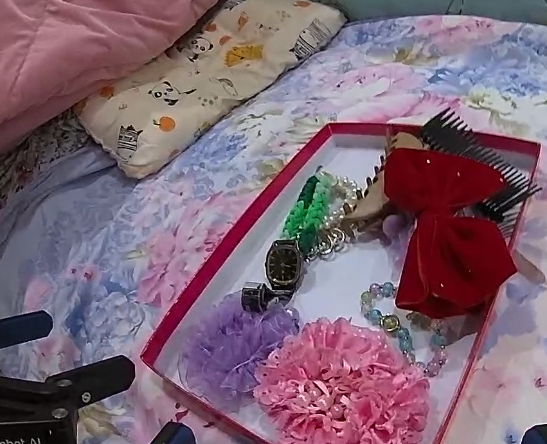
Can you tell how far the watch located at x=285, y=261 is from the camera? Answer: Roughly 0.290m
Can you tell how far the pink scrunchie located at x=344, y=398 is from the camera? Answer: Roughly 0.175m
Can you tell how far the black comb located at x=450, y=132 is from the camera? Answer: Roughly 0.310m
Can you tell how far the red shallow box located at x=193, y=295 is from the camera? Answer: Roughly 0.304m
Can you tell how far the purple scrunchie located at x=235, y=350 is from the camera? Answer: Roughly 0.240m
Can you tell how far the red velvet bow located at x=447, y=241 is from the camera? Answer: Roughly 0.213m
